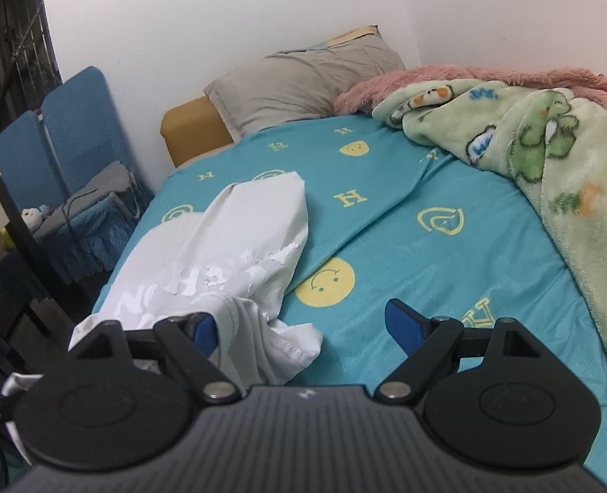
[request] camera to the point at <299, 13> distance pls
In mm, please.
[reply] about 892 mm
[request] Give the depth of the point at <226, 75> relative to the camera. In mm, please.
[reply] about 887 mm
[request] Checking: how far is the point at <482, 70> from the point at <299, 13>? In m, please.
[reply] about 0.746 m
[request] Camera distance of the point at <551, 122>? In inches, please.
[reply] about 11.7 in
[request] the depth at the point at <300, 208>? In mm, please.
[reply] about 385 mm
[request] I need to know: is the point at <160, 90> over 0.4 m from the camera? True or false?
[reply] true
